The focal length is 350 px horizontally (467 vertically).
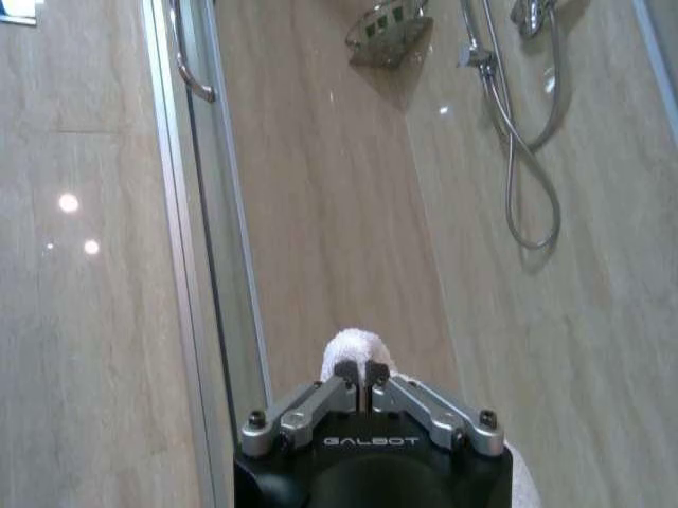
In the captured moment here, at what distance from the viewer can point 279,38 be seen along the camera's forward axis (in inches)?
44.33

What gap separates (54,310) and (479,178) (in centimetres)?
111.0

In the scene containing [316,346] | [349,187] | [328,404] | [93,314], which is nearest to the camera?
[328,404]

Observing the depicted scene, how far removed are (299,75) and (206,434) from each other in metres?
0.859

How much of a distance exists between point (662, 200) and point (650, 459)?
1.325 feet

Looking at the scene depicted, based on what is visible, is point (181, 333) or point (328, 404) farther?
point (181, 333)

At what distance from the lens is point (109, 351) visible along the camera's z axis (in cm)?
76.2

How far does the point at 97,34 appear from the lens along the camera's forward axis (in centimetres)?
88.3

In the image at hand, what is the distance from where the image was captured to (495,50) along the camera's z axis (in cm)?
96.0

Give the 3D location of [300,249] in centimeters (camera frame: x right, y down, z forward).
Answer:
(-11.9, -2.6, 101.1)

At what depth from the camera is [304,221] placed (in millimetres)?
1038

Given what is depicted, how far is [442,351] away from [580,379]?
424 mm

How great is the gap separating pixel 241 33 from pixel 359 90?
42.5 cm

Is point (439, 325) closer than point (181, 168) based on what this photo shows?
No

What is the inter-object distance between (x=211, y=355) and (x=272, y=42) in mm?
769

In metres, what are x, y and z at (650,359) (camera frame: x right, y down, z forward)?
(0.645, 0.153, 0.697)

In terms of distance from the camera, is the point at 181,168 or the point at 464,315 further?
the point at 464,315

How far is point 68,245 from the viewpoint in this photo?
2.514 feet

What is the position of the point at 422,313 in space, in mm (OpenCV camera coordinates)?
(279, 135, 1163)

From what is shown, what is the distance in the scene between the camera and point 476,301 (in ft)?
3.439

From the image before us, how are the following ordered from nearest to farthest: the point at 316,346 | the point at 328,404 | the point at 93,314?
the point at 328,404
the point at 93,314
the point at 316,346

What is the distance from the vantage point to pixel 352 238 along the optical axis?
110.1 centimetres

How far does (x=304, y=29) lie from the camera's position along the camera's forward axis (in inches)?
46.48
